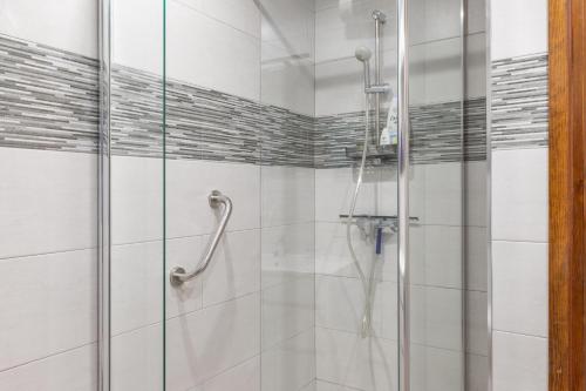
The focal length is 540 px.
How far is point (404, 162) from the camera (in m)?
1.936
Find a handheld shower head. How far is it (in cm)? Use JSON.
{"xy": [365, 61], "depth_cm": 212.6}
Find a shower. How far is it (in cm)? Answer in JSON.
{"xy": [367, 150], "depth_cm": 213.0}
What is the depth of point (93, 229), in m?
2.070
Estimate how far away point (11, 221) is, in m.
1.827
